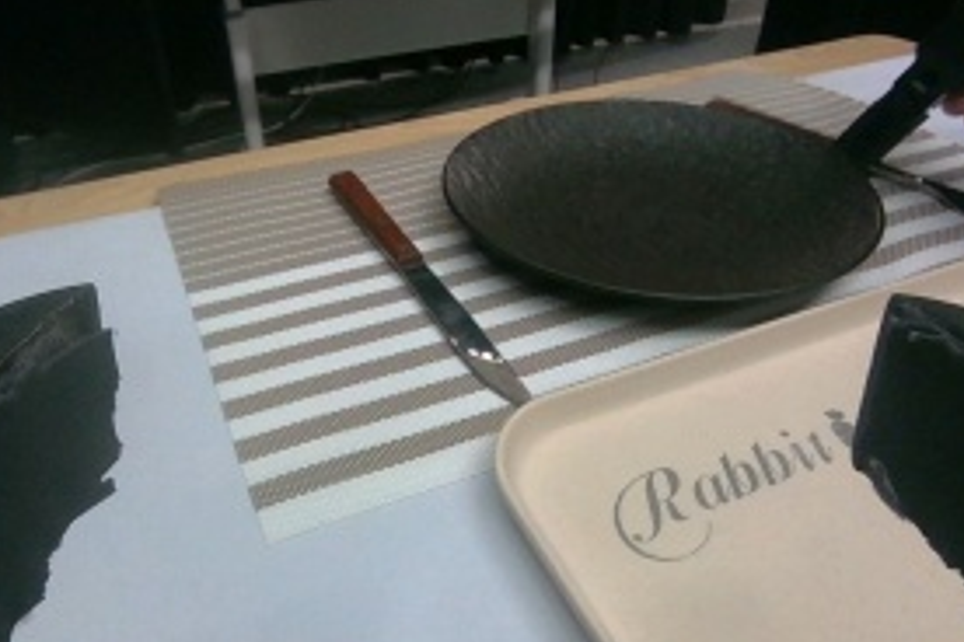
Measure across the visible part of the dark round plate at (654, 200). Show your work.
Physical span ≈ 20.1 cm
Opposite edges: (448, 200), (878, 200)
Span in the image = 878 - 448 = 430 px
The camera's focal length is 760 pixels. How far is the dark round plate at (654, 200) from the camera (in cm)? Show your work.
Depth = focal length × physical span / span in the image = 760 × 20.1 / 430 = 35.5 cm
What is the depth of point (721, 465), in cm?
25.1
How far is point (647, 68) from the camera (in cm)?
239.2
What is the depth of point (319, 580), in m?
0.224
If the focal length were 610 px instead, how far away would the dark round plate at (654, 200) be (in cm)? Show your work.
Depth = focal length × physical span / span in the image = 610 × 20.1 / 430 = 28.5 cm
